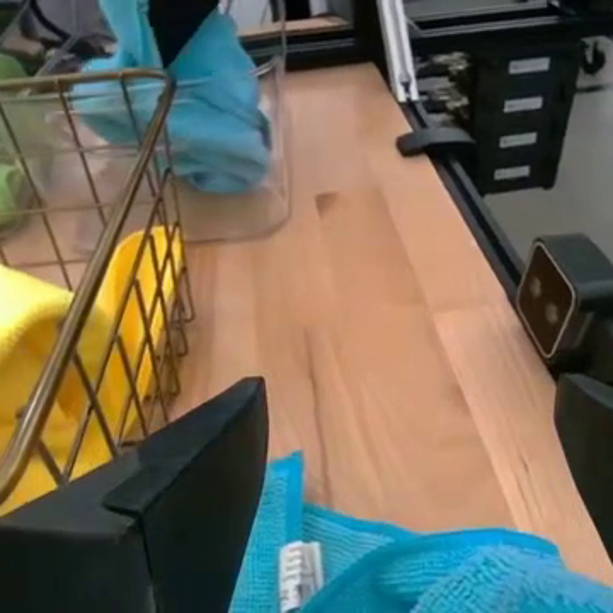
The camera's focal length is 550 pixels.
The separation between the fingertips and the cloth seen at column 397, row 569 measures 9 centimetres.
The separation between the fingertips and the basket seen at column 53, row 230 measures 35 centimetres.
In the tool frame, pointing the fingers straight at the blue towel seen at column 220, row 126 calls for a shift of 10 centimetres left and 5 centimetres up.
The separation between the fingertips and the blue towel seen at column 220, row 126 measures 29 centimetres.
